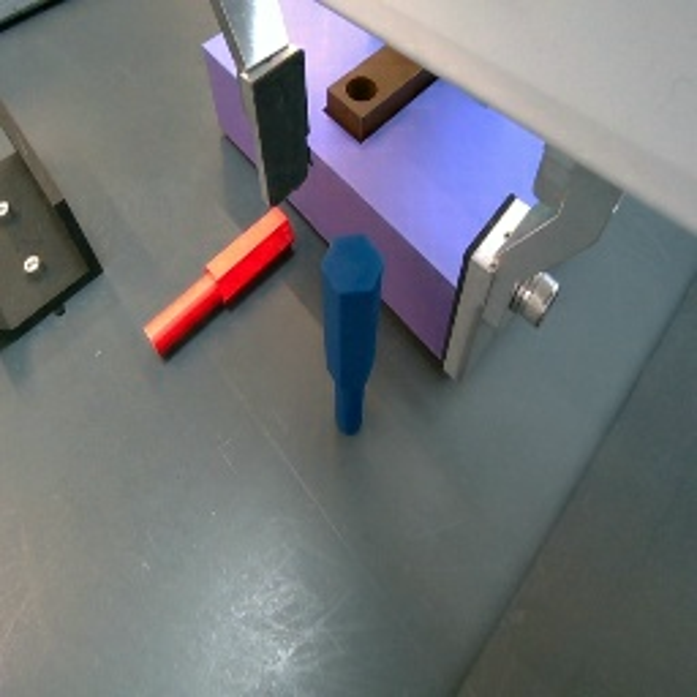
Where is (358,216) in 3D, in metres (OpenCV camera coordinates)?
(0.010, -0.056, 0.241)

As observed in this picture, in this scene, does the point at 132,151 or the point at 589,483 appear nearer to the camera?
the point at 589,483

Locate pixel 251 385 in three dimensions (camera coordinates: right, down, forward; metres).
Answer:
(-0.051, 0.016, 0.245)

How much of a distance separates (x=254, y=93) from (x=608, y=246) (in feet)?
0.850

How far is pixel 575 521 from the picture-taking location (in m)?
0.199

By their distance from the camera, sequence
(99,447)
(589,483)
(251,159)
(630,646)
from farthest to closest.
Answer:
(251,159) → (99,447) → (589,483) → (630,646)

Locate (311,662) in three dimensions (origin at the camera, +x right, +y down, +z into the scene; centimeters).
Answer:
(-1.3, 10.6, 18.9)

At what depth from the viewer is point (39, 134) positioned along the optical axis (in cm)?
33.4

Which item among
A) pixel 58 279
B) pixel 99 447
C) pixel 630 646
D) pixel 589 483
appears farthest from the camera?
pixel 58 279

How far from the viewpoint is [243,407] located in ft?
0.787

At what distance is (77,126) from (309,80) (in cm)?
20.2

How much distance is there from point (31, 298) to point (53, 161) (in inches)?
4.16

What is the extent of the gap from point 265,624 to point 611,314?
245 millimetres

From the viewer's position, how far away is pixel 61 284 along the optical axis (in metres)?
0.267

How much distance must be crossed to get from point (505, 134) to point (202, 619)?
255 mm

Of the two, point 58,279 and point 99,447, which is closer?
point 99,447

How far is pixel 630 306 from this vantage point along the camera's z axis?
0.269 m

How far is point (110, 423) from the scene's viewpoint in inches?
9.27

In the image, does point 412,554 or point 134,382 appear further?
point 134,382

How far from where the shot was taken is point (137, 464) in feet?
0.742

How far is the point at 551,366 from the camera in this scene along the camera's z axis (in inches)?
9.89

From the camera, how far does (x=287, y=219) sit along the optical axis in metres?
0.271

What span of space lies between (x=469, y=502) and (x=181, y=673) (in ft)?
0.491
